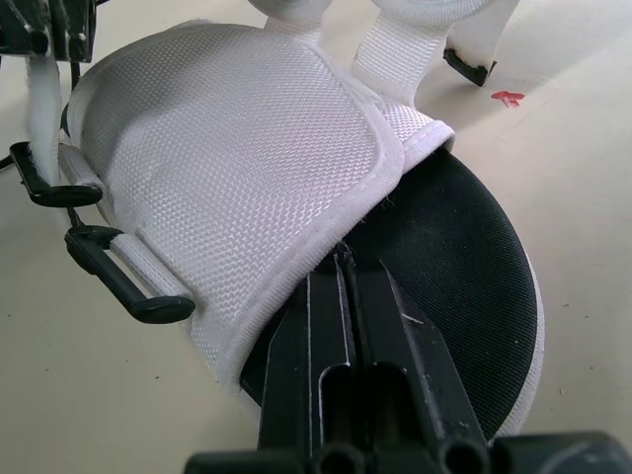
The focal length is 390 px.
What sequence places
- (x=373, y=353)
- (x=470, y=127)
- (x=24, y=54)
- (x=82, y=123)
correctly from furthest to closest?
1. (x=470, y=127)
2. (x=82, y=123)
3. (x=24, y=54)
4. (x=373, y=353)

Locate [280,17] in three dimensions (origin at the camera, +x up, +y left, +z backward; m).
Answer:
(0.073, 0.012, -0.128)

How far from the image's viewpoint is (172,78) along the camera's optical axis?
115 mm

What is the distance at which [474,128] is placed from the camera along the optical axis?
0.532ft

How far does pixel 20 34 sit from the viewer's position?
0.083 meters

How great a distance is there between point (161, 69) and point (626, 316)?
15.1cm

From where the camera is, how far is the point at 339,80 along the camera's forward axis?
0.384 feet

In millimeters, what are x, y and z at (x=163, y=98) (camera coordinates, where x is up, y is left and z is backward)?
(41, 45, -113)

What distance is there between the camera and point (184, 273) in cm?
9.3

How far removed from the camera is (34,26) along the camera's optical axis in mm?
83

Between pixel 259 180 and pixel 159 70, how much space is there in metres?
0.054

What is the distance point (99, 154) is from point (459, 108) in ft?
0.473

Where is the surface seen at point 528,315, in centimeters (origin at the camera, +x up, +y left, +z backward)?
(-1.9, -5.0, -8.9)

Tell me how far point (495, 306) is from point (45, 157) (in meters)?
0.116

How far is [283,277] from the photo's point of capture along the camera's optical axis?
0.083 m

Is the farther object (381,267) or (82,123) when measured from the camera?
(82,123)

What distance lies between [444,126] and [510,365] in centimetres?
6.9

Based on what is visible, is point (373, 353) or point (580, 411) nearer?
point (373, 353)

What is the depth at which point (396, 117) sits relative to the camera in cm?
11.6

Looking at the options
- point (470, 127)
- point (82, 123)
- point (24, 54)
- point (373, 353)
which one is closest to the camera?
point (373, 353)

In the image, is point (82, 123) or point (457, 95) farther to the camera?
point (457, 95)

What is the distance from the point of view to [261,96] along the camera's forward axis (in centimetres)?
11.2

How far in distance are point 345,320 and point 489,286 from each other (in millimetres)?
47
